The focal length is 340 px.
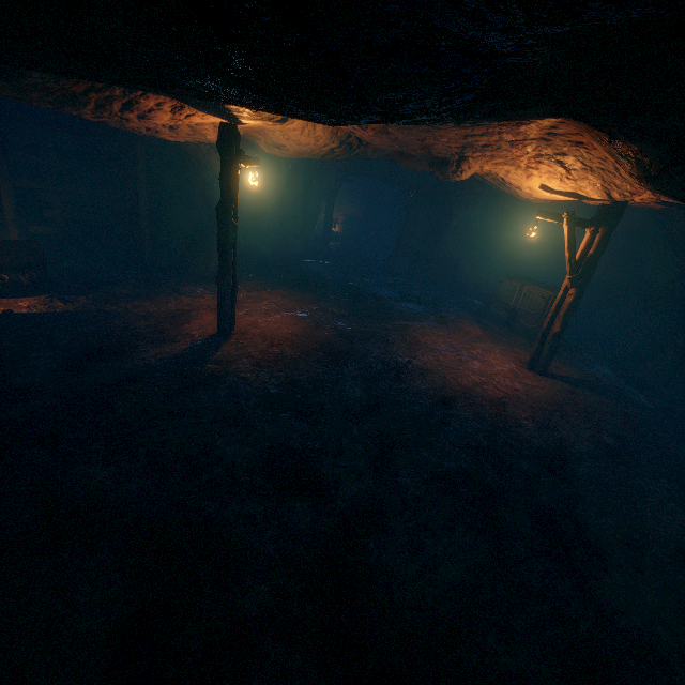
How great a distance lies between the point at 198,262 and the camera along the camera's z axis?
42.1ft

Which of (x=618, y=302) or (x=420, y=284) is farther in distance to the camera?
(x=420, y=284)

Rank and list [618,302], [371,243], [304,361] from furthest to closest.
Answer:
[371,243] → [618,302] → [304,361]

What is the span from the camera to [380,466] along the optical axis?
5.61 meters

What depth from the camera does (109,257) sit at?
491 inches

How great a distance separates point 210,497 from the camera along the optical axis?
4.58 meters

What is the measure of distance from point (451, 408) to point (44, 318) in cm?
970

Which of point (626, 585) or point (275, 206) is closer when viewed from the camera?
point (626, 585)

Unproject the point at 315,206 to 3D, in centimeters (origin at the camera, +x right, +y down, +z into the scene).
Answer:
(-155, -774, 1942)

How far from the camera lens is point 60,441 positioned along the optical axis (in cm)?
493

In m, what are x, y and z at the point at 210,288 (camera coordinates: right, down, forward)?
(-4.55, -1.86, 11.79)

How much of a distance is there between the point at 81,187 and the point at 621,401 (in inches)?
670

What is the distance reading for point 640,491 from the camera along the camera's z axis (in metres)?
5.96

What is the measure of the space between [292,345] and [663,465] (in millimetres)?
8391

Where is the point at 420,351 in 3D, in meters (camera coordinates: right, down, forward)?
(2.24, 0.26, 9.87)

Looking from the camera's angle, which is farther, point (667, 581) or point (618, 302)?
point (618, 302)

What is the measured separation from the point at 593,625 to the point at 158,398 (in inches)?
269

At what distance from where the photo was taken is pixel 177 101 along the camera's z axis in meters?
6.79

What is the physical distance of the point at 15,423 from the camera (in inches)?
205

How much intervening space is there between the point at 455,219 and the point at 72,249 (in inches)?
634

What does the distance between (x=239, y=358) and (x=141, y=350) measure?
2.10 metres

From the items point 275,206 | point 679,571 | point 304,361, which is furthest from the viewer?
point 275,206

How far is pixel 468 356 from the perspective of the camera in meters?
10.1
